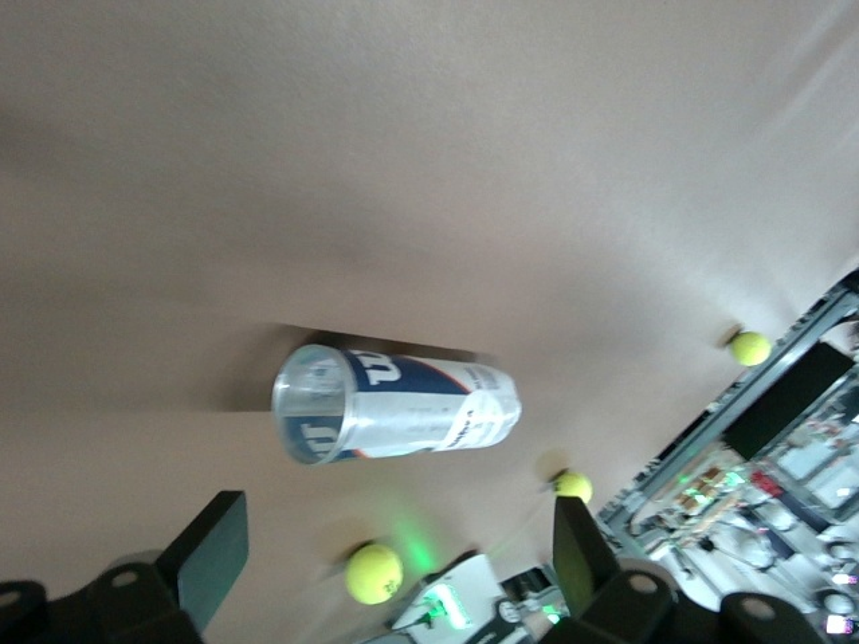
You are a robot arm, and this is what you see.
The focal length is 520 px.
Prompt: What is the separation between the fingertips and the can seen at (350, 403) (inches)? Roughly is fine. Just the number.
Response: 6

